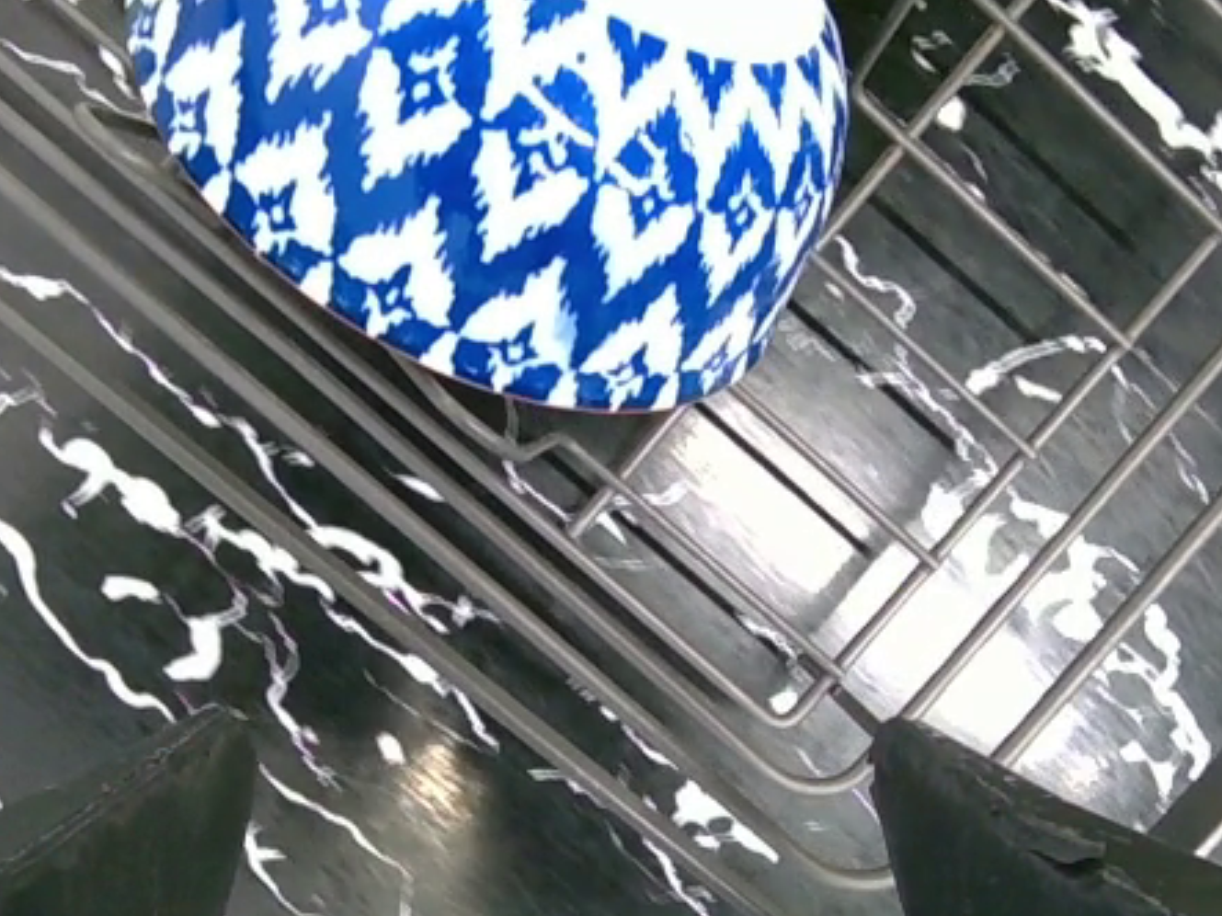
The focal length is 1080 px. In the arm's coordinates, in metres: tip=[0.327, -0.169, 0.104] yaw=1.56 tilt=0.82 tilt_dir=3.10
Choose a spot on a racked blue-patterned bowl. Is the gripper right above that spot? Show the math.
Racked blue-patterned bowl: pixel (522, 166)
Going straight down, the gripper lands at: (558, 667)
Offset right in the picture ~ -0.007 m
Offset up in the picture ~ 0.074 m
Picture right, in the arm's axes = (cos(yaw), sin(yaw)) = (cos(1.56), sin(1.56)) = (0.011, 1.000)
Picture up, in the arm's axes = (-sin(yaw), cos(yaw)) = (-1.000, 0.011)
Move = offset right * picture right + offset up * picture up = -0.007 * (0.011, 1.000) + 0.074 * (-1.000, 0.011) = (-0.074, -0.006) m
Target = tip + move = (0.327, -0.169) + (-0.074, -0.006) = (0.253, -0.175) m
Distance to move = sqrt((-0.074)**2 + (-0.006)**2) = 0.074 m
Lined up (within 0.02 m)? 0.074 >= 0.02, so no
